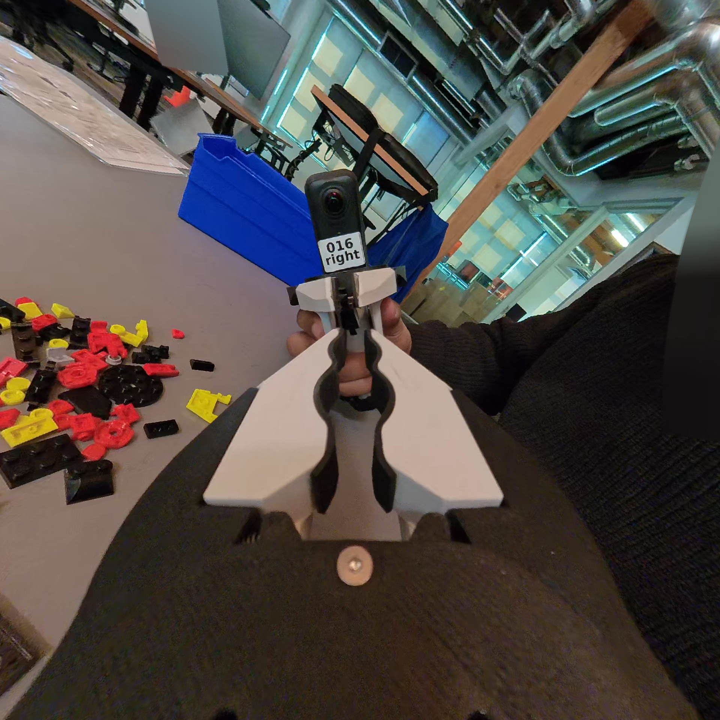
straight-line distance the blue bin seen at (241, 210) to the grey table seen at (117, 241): 16 cm.
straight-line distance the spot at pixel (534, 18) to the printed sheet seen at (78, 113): 440 cm.
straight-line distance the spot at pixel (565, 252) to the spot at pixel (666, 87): 172 cm.
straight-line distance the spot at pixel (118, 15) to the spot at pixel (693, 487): 307 cm.
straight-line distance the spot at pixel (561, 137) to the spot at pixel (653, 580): 435 cm.
